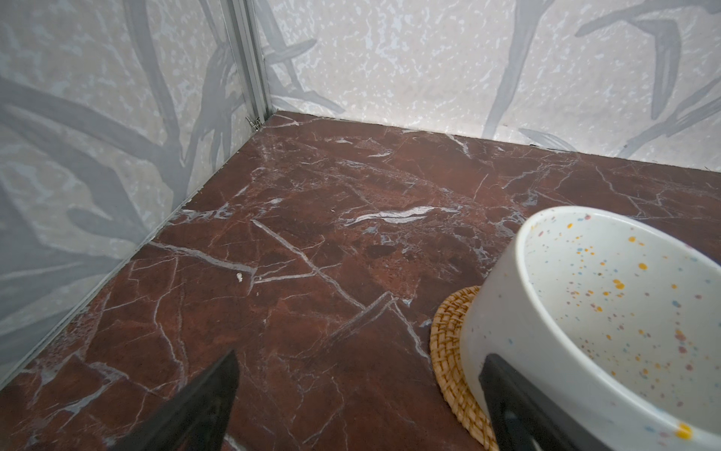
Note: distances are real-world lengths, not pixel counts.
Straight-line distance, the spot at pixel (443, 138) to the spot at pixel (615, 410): 35.2 cm.
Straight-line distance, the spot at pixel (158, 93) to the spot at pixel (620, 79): 58.2 cm.
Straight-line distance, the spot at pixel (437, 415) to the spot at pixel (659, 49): 47.8 cm.
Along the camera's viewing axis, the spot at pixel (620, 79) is 34.0 cm out.
